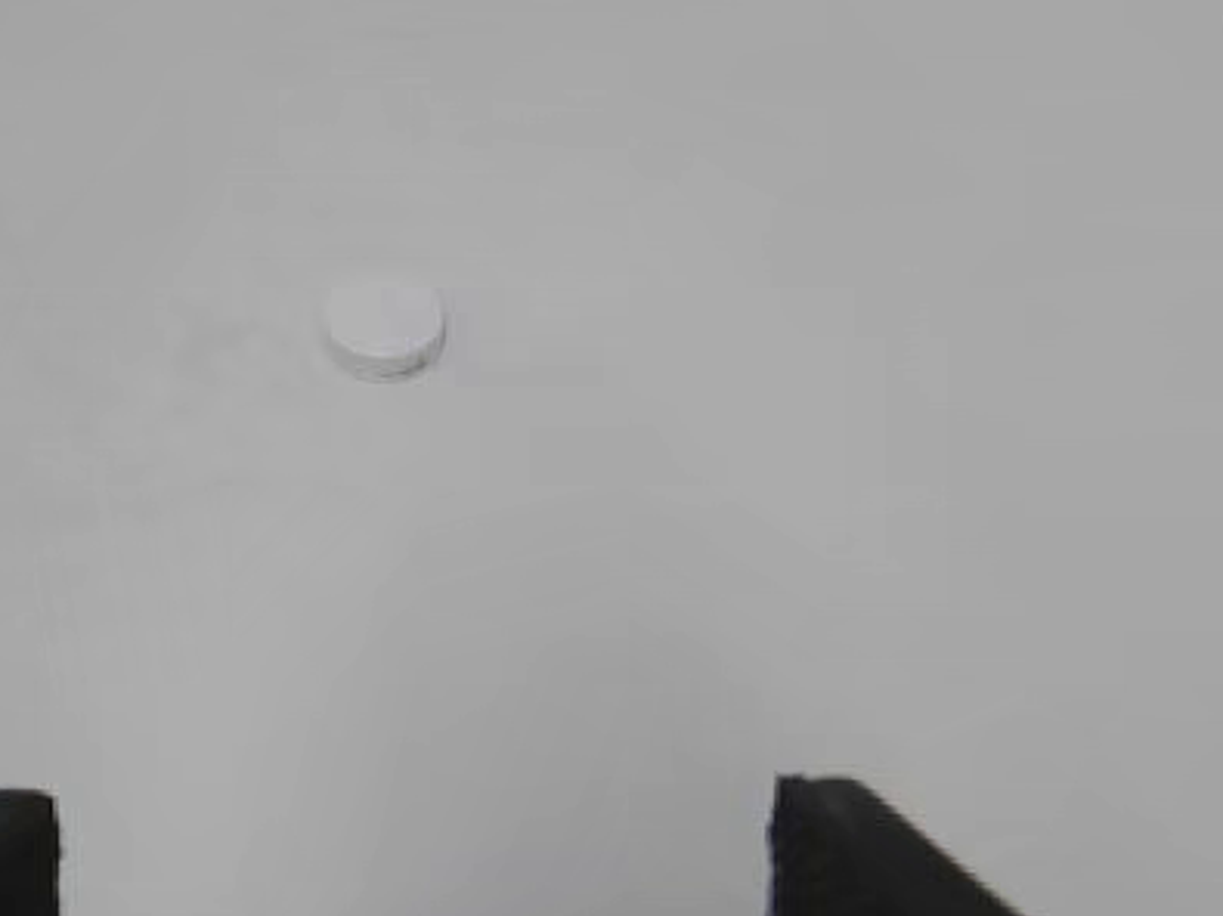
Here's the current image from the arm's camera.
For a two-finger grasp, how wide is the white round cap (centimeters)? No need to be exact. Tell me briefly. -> Looks like 4 cm.
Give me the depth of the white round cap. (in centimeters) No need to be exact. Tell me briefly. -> Looks like 49 cm.
